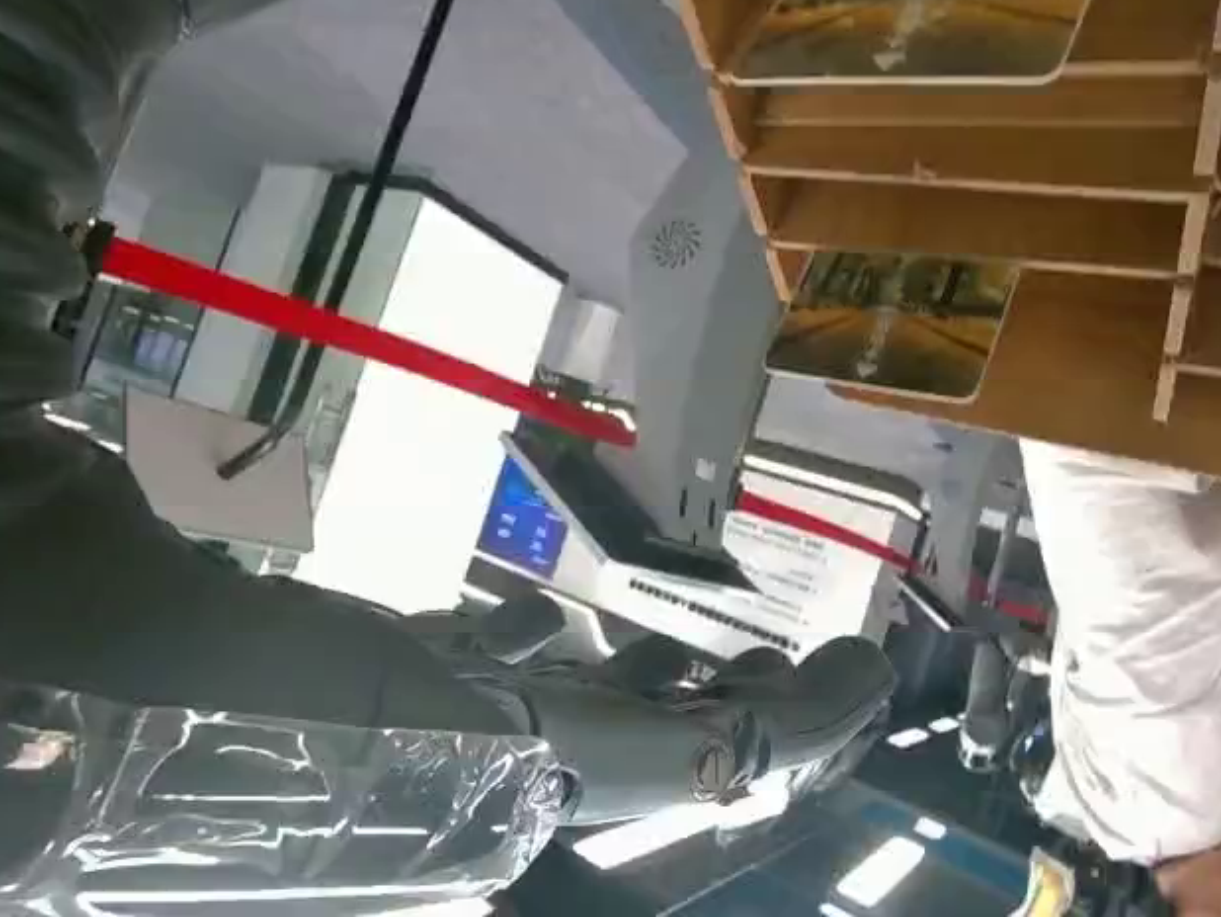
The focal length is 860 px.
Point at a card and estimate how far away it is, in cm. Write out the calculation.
Pixel: (895, 323)
Edges: (792, 300), (995, 332)
Apparent span = sqrt((995 - 792)^2 + (332 - 300)^2) = 206 px
True span: about 4.4 cm
Distance = focal length * true span / apparent span = 860 * 4.4 / 206 = 18.4 cm
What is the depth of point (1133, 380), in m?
0.205
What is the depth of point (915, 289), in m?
0.182
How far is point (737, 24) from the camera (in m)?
0.168
